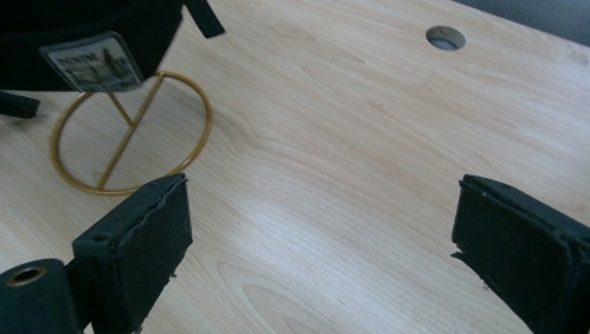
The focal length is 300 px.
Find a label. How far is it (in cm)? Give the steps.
Pixel: (93, 61)
Edge pixels: (59, 74), (132, 57)
Size in pixels = √((132 - 59)² + (74 - 57)²) = 75 px
Actual size ≈ 3.8 cm
Depth = focal length · actual size / size in pixels = 300 · 3.8 / 75 = 15.2 cm
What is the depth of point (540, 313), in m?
0.065
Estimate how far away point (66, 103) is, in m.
0.329
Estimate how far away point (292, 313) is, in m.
0.223
